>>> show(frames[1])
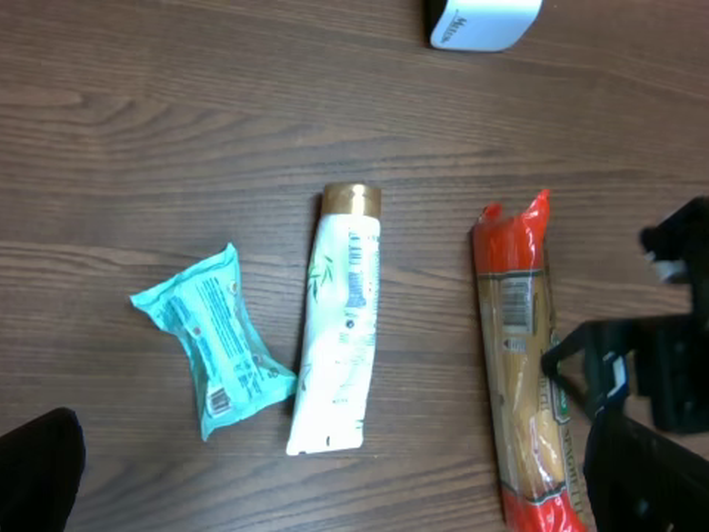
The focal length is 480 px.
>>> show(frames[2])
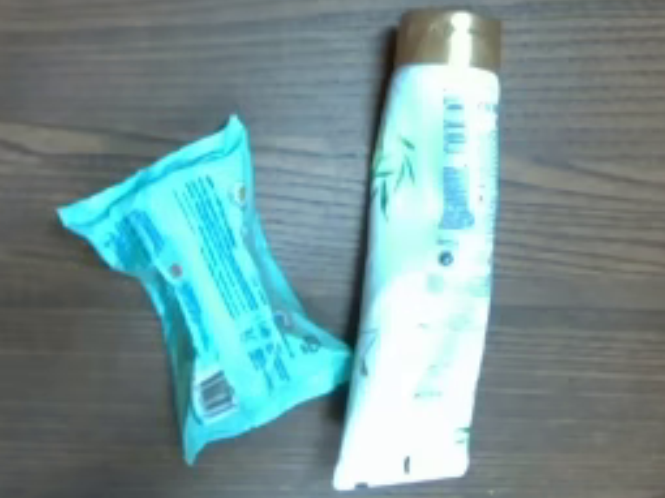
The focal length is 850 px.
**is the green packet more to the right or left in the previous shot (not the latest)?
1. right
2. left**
2. left

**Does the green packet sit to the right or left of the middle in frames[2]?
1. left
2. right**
1. left

